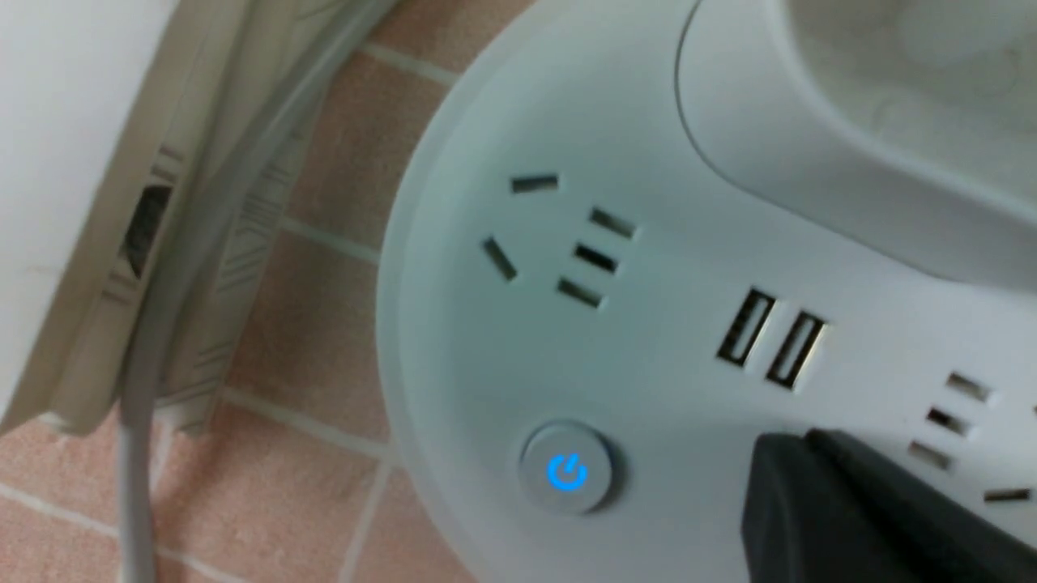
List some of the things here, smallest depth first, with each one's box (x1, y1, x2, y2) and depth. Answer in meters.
1. white round power strip: [378, 0, 1037, 583], 0.119 m
2. gray cable: [117, 0, 398, 583], 0.140 m

